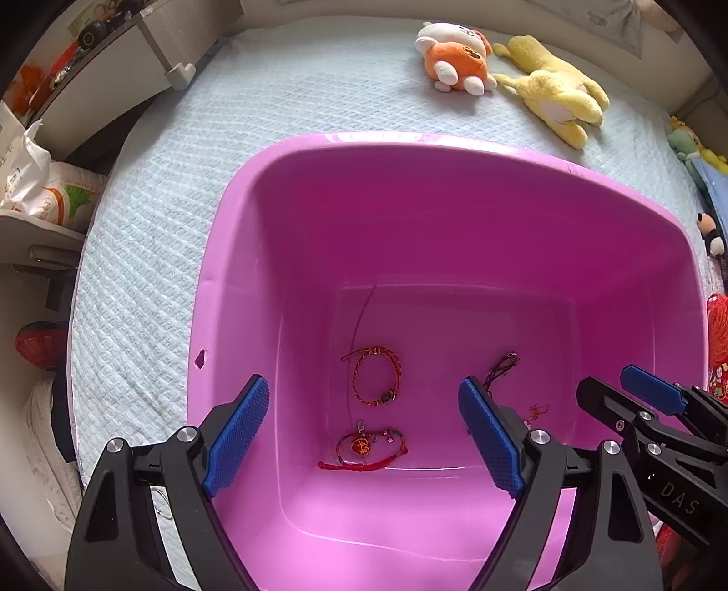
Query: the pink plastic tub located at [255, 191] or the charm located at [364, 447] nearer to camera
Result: The pink plastic tub.
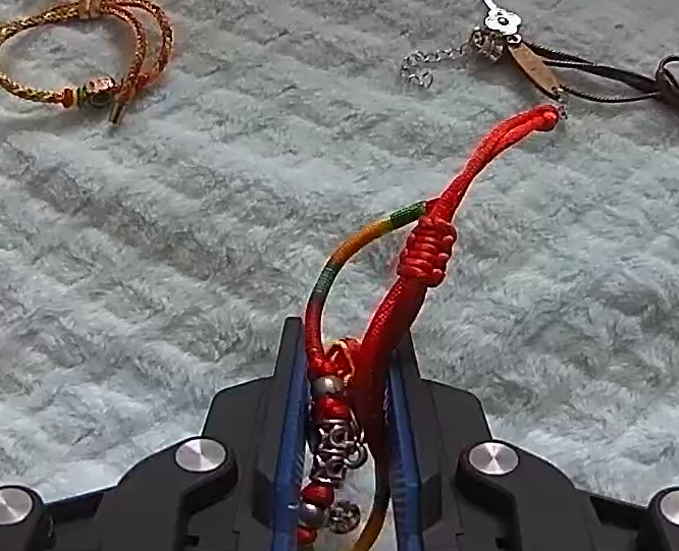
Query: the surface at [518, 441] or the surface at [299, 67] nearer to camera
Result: The surface at [518, 441].
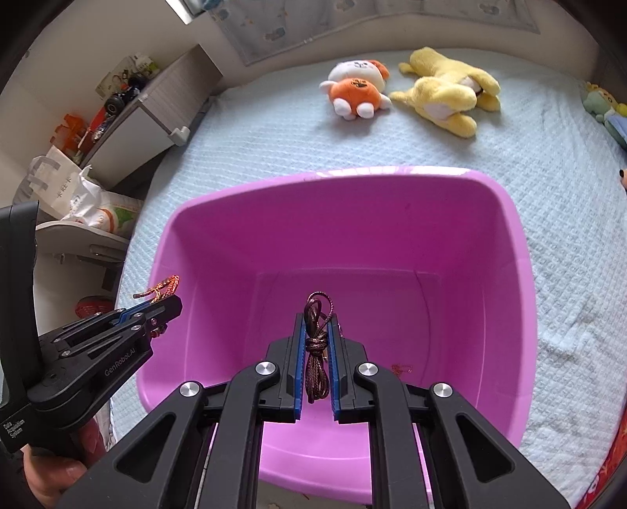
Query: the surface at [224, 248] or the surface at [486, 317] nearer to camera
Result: The surface at [486, 317].
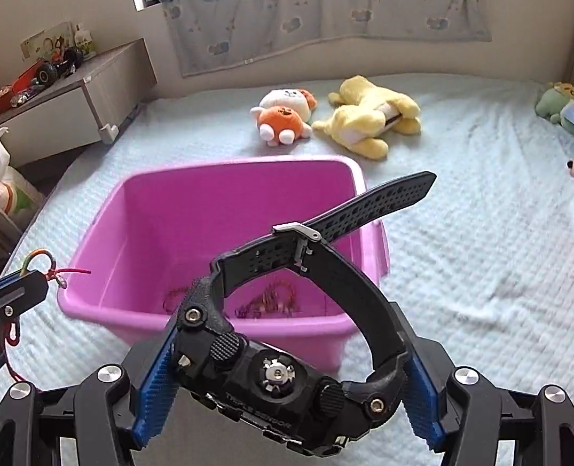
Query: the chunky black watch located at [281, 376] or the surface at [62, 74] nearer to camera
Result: The chunky black watch located at [281, 376].
